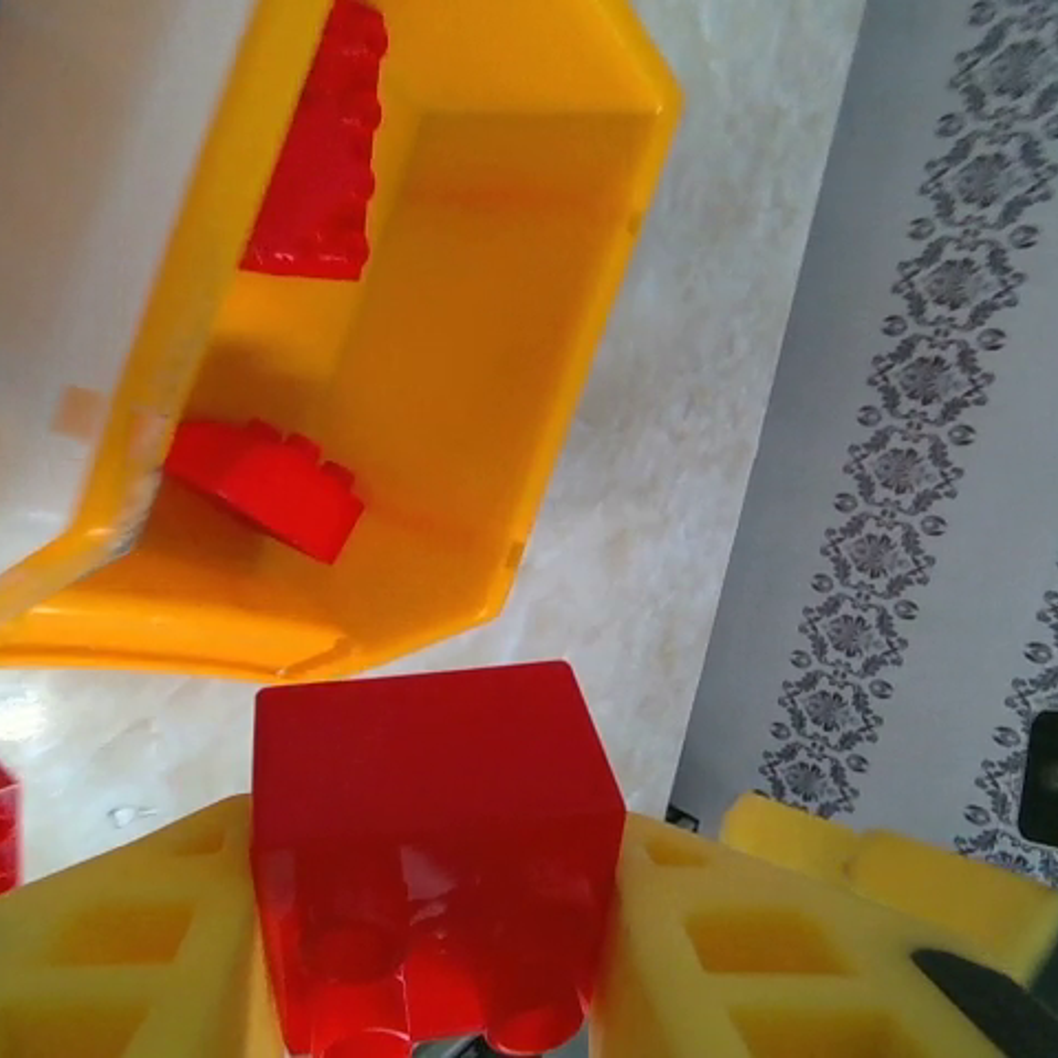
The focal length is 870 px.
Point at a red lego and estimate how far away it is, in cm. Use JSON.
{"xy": [439, 814], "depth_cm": 7.3}
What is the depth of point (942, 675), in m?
0.562
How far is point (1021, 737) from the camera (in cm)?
53.8
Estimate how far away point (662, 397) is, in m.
0.431
